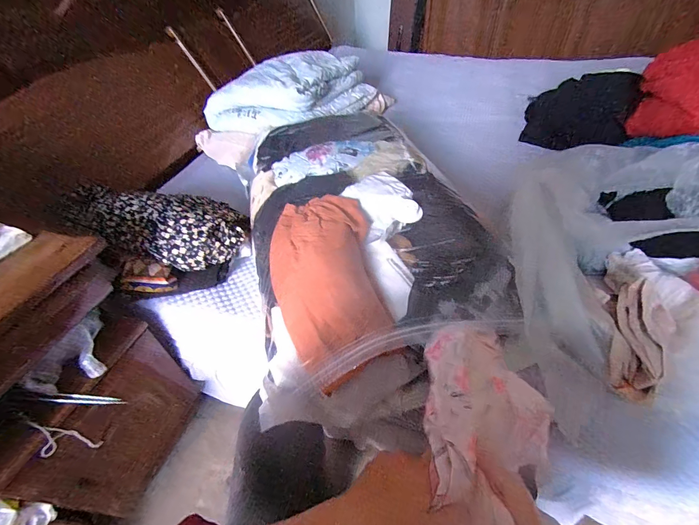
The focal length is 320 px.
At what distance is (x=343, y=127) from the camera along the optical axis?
848 mm

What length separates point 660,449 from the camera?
0.46 m

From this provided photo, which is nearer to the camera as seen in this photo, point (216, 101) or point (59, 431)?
point (59, 431)

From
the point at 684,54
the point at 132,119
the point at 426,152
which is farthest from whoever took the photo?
the point at 426,152

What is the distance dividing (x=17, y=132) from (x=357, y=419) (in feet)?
3.06

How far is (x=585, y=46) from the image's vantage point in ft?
6.29

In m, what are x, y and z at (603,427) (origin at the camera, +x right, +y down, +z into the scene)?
(0.358, 0.232, 0.451)

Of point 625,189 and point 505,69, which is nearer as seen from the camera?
point 625,189

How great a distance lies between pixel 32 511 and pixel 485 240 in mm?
843

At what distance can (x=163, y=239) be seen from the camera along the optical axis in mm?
621

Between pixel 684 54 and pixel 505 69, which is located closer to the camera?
pixel 684 54

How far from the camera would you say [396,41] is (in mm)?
2247

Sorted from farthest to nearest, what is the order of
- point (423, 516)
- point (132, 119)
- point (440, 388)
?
point (132, 119) > point (440, 388) > point (423, 516)

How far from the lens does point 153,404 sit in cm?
71.6

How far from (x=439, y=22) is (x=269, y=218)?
6.997 ft

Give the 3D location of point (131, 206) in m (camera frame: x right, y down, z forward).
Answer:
(-0.446, -0.114, 0.655)

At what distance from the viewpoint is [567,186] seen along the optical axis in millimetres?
545

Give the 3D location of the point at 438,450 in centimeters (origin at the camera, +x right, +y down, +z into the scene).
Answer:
(8.5, 18.1, 30.9)

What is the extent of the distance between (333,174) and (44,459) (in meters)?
0.68

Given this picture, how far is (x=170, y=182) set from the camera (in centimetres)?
93.9

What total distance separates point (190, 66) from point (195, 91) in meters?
0.07

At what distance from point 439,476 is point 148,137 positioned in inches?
45.57

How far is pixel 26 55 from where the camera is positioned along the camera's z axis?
67.3cm
